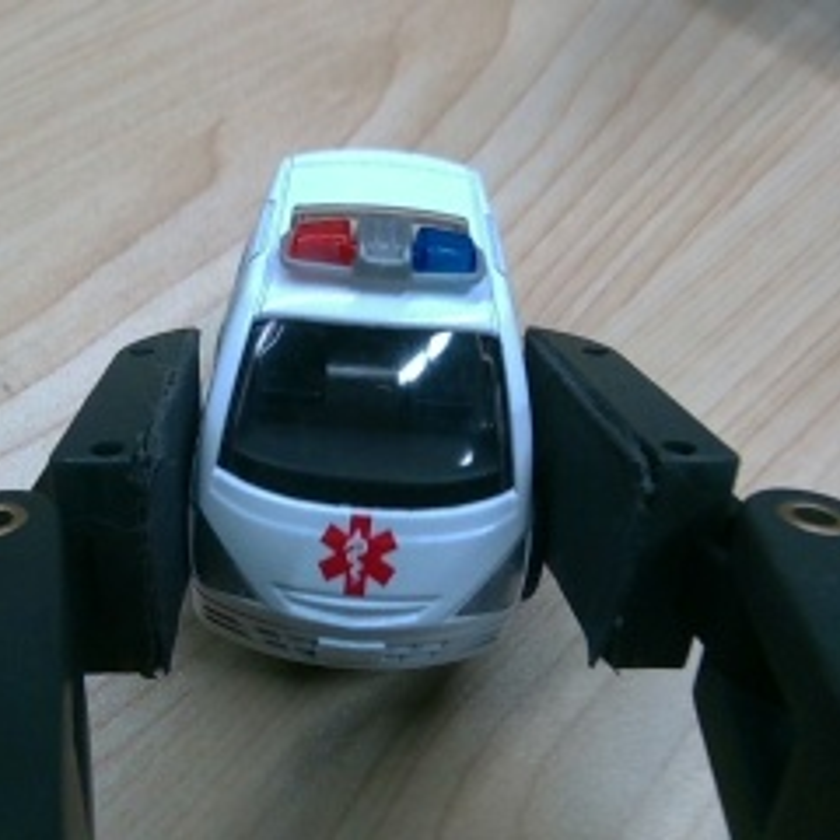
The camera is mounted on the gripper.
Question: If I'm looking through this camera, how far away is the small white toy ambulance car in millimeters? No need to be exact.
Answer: 86 millimeters

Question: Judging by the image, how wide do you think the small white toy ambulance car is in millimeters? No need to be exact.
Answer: 37 millimeters

